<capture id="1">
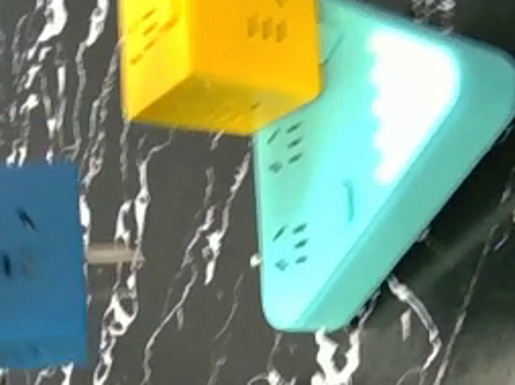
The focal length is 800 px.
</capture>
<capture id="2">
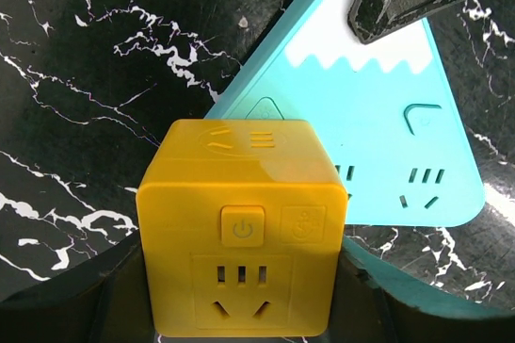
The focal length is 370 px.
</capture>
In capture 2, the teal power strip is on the right.
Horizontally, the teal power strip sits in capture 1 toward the right.
